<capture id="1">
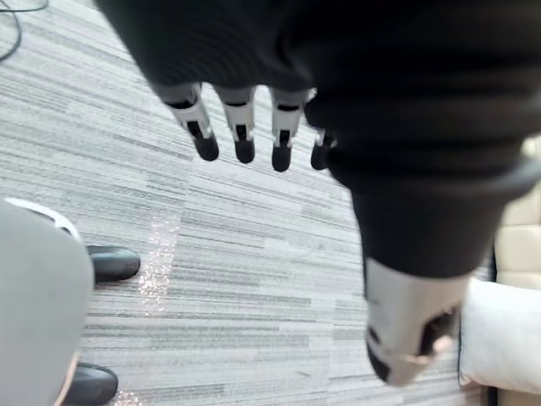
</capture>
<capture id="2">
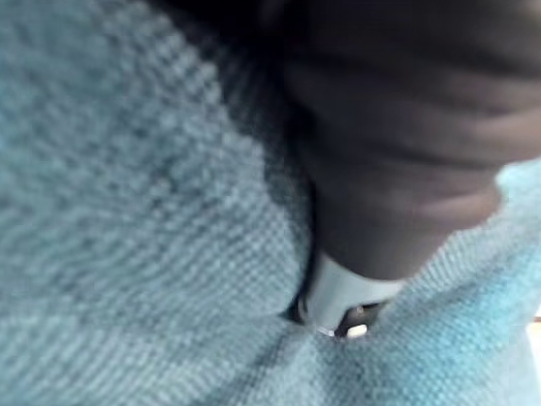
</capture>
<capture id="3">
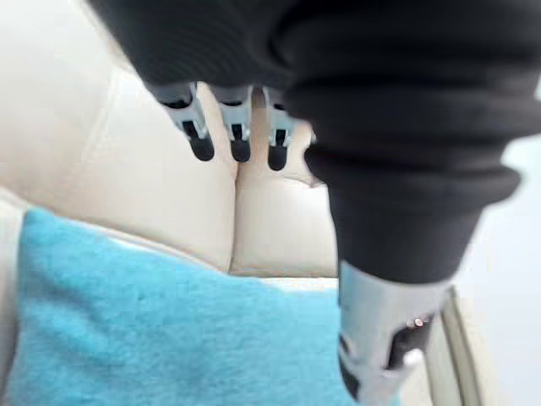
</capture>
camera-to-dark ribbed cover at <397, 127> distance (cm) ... 4.6
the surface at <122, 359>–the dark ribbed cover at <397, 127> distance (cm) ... 19.2
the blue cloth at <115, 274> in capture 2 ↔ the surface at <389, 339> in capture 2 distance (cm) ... 7.0
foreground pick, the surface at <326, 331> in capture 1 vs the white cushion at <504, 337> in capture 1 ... surface at <326, 331> in capture 1
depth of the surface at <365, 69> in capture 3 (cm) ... 4.6
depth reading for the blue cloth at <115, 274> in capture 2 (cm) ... 5.1
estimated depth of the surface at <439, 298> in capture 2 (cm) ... 8.3
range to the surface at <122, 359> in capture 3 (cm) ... 15.6
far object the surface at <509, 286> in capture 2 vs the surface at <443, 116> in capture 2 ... surface at <509, 286> in capture 2
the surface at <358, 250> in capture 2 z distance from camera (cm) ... 6.1
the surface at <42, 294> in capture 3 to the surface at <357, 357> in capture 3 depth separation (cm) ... 8.5
